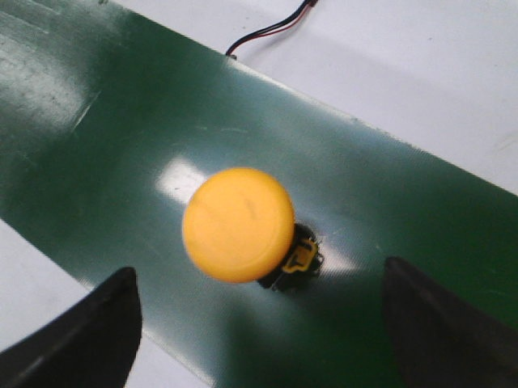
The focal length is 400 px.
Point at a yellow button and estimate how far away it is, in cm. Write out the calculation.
Location: (238, 226)
Endpoints: (215, 277), (263, 172)
Apparent span = sqrt((263 - 215)^2 + (277 - 172)^2) = 115 px
True span ≈ 3.8 cm
Depth = focal length * true span / apparent span = 400 * 3.8 / 115 = 13.2 cm
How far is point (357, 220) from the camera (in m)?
0.195
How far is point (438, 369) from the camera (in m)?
0.084
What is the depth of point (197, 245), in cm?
13.0
